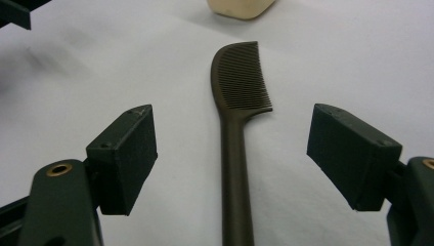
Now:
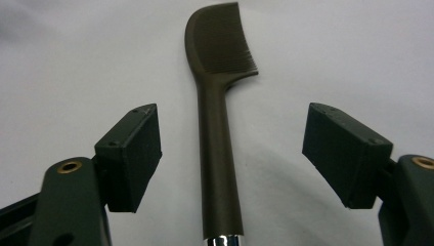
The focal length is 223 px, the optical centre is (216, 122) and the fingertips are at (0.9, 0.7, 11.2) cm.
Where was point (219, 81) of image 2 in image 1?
[238, 115]
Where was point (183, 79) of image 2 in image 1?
[208, 110]
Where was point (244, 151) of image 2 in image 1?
[257, 176]
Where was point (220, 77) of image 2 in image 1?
[239, 112]
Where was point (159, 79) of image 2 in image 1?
[187, 109]
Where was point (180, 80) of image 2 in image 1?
[205, 111]
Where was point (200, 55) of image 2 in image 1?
[222, 91]
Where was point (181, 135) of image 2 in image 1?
[205, 160]
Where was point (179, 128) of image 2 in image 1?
[203, 154]
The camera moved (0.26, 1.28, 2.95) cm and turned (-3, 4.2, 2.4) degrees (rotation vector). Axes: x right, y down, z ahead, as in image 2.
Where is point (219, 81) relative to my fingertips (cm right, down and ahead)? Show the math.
Match in image 1: (238, 115)
Lens distortion: small
Without the rotation = (238, 115) rotated by (3, -4.2, -2.4) degrees = (221, 103)
Shift in y = 103 − 81 = 22 px
Pixels from centre = 103 − 122 = -19 px
Depth = (focal length × move down − pixels from centre × move ahead) ÷ shift = (223 × 1.28 − (-19) × 2.95) ÷ 22 = (285.44 − (-56.05)) ÷ 22 = 341.49 ÷ 22 = 15.5 cm
Right of the camera = (x − centre x) × depth ÷ focal length = (219 − 216) × 15.5 ÷ 223 = 0.2 cm
Down from the camera = (y − centre y) × depth ÷ focal length = (81 − 122) × 15.5 ÷ 223 = -2.8 cm
Offset = (right, down, depth) − fingertips = (0.2, -2.8, 15.5) − (0.9, 0.7, 11.2) = (-0.7, -3.5, 4.3) cm
Between the fingers? no
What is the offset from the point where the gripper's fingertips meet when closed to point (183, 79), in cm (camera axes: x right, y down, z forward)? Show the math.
Match in image 1: (208, 110)
Lens distortion: small
Without the rotation = (208, 110) rotated by (3, -4.2, -2.4) degrees = (191, 99)
Shift in y = 99 − 79 = 20 px
Pixels from centre = 99 − 122 = -23 px
Depth = (focal length × move down − pixels from centre × move ahead) ÷ shift = (223 × 1.28 − (-23) × 2.95) ÷ 20 = (285.44 − (-67.85)) ÷ 20 = 353.29 ÷ 20 = 17.7 cm
Right of the camera = (x − centre x) × depth ÷ focal length = (183 − 216) × 17.7 ÷ 223 = -2.6 cm
Down from the camera = (y − centre y) × depth ÷ focal length = (79 − 122) × 17.7 ÷ 223 = -3.4 cm
Offset = (right, down, depth) − fingertips = (-2.6, -3.4, 17.7) − (0.9, 0.7, 11.2) = (-3.5, -4.1, 6.5) cm
Between the fingers? no
